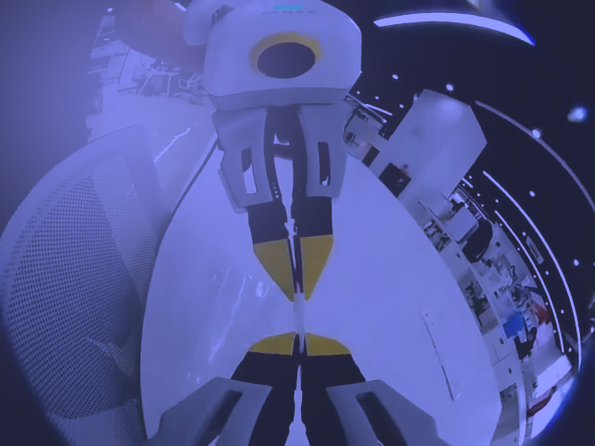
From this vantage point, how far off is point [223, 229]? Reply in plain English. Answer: From where the picture was taken, point [223, 229] is about 0.318 metres away.
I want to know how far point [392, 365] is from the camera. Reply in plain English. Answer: Along the camera's viewing axis, point [392, 365] is 0.274 metres out.
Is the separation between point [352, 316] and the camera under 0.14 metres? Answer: No
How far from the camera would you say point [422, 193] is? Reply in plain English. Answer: The range from the camera to point [422, 193] is 2.273 metres.
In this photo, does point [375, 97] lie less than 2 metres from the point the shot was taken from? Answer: No
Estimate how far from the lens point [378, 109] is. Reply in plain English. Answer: The distance from the camera to point [378, 109] is 4.403 metres.
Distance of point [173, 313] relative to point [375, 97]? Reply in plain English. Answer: Point [173, 313] lies at a distance from point [375, 97] of about 6.414 metres.
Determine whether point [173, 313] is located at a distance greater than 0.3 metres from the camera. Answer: No
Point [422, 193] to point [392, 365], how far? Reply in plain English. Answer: The distance of point [422, 193] from point [392, 365] is about 2.663 metres.
